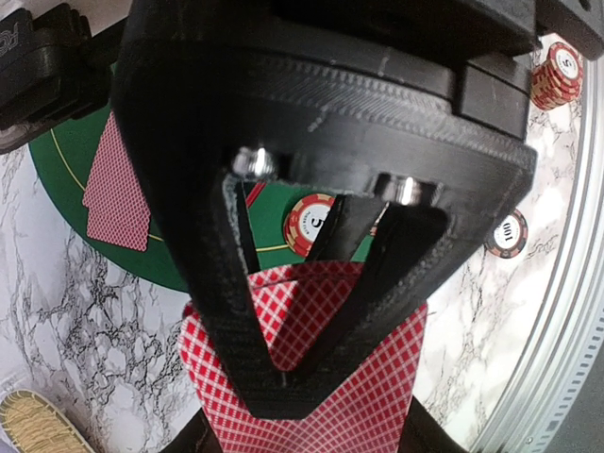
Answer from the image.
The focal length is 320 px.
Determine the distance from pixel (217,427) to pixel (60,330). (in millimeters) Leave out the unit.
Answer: 285
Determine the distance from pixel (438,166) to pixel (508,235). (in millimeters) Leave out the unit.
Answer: 218
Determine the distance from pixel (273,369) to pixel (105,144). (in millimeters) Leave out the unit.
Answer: 247
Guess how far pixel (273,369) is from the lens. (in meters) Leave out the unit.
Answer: 0.063
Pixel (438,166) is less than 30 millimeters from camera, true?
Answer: no
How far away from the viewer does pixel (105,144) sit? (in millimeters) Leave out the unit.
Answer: 221
